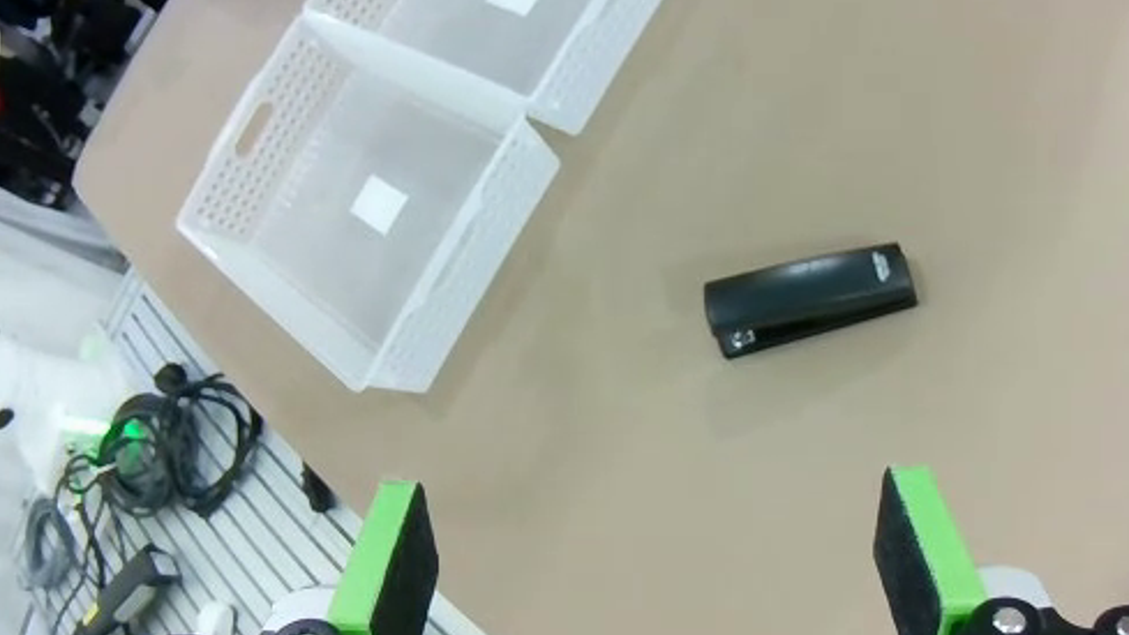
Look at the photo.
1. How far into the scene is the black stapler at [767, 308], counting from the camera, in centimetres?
45.5
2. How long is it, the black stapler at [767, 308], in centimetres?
11.5
